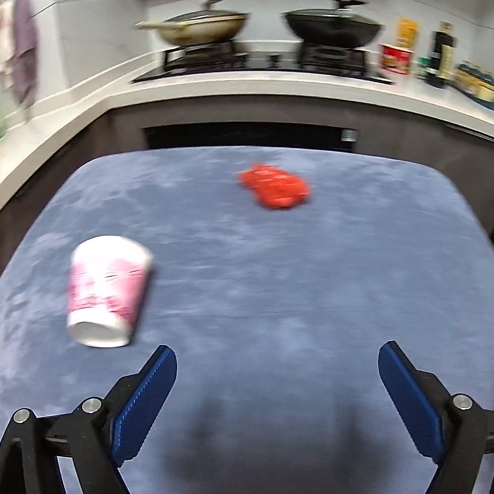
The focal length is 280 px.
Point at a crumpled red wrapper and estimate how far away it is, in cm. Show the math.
Pixel: (275, 190)
Opposite edges: (266, 208), (280, 169)
Span in the image = √((280 − 266)² + (208 − 169)²) = 41 px
True span ≈ 4.9 cm
Depth = focal length × true span / span in the image = 280 × 4.9 / 41 = 33.5 cm
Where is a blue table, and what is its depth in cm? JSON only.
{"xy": [320, 290], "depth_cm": 26.0}
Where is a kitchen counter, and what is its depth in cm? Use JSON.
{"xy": [435, 102], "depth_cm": 55.6}
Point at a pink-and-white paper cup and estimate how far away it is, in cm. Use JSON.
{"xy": [107, 285], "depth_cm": 19.6}
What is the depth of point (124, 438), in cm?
6.2
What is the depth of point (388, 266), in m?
0.282
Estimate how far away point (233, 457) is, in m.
0.164
